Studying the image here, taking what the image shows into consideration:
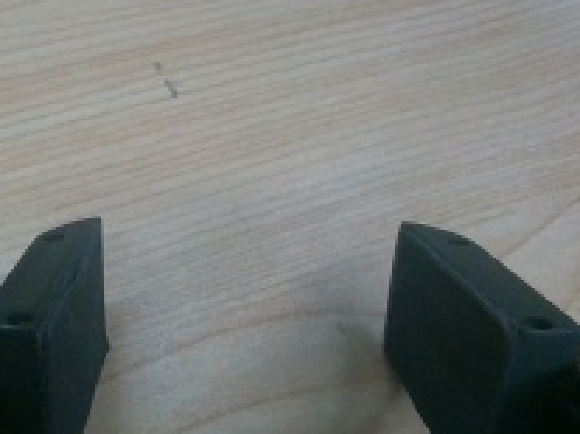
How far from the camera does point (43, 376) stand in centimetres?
6.3

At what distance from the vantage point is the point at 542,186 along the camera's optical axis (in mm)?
138

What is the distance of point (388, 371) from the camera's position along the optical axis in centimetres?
11.0

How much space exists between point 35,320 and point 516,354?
0.178 feet

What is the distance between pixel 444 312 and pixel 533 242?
0.05 metres

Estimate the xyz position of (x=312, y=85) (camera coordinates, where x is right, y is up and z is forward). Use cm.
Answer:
(0.5, 3.0, 14.6)

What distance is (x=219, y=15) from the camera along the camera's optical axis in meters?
0.15

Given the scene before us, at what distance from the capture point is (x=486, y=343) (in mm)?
76

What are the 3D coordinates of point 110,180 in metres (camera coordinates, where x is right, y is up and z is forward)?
(-0.037, 0.008, 0.123)

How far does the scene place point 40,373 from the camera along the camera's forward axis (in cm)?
6.3

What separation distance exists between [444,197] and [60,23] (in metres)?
0.10

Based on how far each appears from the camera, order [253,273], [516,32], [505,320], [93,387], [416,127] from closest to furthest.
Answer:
[505,320] < [93,387] < [253,273] < [416,127] < [516,32]

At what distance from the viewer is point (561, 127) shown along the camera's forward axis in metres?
0.15

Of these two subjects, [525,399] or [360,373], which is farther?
[360,373]

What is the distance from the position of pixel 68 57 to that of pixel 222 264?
0.07 m

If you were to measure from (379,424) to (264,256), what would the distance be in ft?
0.12

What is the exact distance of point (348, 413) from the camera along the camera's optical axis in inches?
4.14

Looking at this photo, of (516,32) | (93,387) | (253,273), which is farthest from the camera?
(516,32)

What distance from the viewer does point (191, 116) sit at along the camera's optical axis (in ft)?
0.45

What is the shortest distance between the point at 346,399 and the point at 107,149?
0.07 m

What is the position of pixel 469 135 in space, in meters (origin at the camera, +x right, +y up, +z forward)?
(0.039, 0.018, 0.144)

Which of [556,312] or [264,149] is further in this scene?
[264,149]

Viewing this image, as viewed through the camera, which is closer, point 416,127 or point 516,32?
point 416,127
